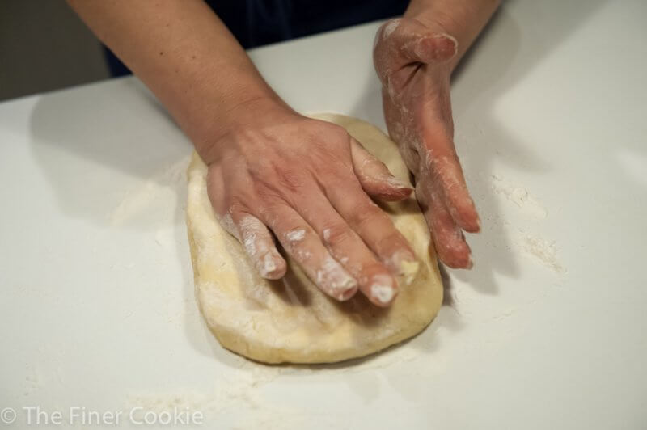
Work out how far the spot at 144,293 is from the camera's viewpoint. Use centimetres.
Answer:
71.1
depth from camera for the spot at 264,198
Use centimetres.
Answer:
68.0
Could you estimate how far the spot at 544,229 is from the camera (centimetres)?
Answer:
71.6
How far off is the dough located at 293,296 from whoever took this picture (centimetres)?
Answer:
66.5
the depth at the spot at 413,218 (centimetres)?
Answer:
69.1
